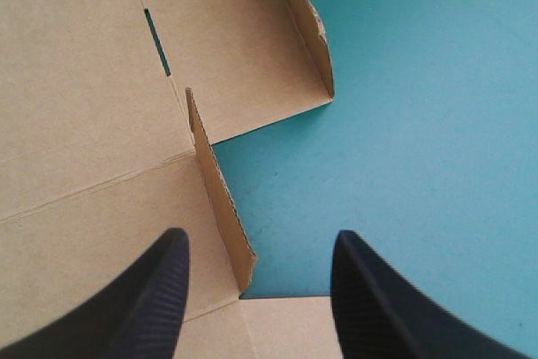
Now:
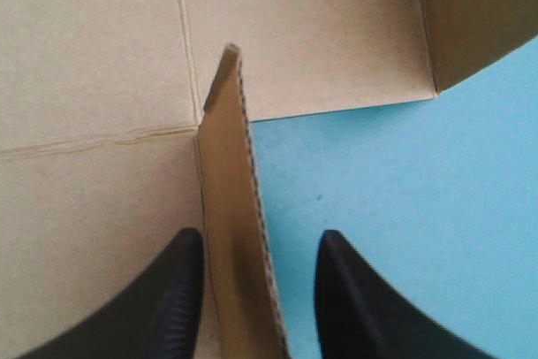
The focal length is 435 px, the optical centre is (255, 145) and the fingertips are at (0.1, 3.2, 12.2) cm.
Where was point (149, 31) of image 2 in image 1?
[159, 104]
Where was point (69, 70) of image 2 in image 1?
[119, 136]
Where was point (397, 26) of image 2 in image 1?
[299, 68]
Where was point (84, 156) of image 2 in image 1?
[135, 180]
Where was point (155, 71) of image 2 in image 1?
[166, 125]
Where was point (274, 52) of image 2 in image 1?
[231, 99]
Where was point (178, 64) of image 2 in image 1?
[178, 118]
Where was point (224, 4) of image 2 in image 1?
[198, 80]
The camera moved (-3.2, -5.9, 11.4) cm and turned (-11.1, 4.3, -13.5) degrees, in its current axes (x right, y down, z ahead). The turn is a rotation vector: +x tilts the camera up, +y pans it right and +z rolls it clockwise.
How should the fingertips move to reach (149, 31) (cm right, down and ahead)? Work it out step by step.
In image 1: (159, 104)
Lens distortion: small
With the camera's turn undone = (159, 104) rotated by (11.1, -4.3, 13.5) degrees = (143, -12)
Disparity in y = -12 - 31 = -43 px
Pixels from centre = -12 - 145 = -157 px
Depth = (focal length · move down - pixels from centre · move ahead) / disparity = (435 · (-5.9) - (-157) · 11.4) / (-43) = (-2566.5 - (-1789.8)) / (-43) = -776.7 / (-43) = 18.1 cm
Right of the camera = (x - centre x) · depth / focal length = (149 - 255) · 18.1 / 435 = -4.4 cm
Down from the camera = (y - centre y) · depth / focal length = (31 - 145) · 18.1 / 435 = -4.7 cm
Offset = (right, down, depth) - fingertips = (-4.4, -4.7, 18.1) - (0.1, 3.2, 12.2) = (-4.5, -7.9, 5.9) cm
Between the fingers? no
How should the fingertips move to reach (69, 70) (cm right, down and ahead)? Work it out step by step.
In image 1: (119, 136)
Lens distortion: small
With the camera's turn undone = (119, 136) rotated by (11.1, -4.3, 13.5) degrees = (94, 12)
Disparity in y = 12 - 70 = -58 px
Pixels from centre = 12 - 145 = -133 px
Depth = (focal length · move down - pixels from centre · move ahead) / disparity = (435 · (-5.9) - (-133) · 11.4) / (-58) = (-2566.5 - (-1516.2)) / (-58) = -1050.3 / (-58) = 18.1 cm
Right of the camera = (x - centre x) · depth / focal length = (69 - 255) · 18.1 / 435 = -7.7 cm
Down from the camera = (y - centre y) · depth / focal length = (70 - 145) · 18.1 / 435 = -3.1 cm
Offset = (right, down, depth) - fingertips = (-7.7, -3.1, 18.1) - (0.1, 3.2, 12.2) = (-7.8, -6.3, 5.9) cm
Between the fingers? no
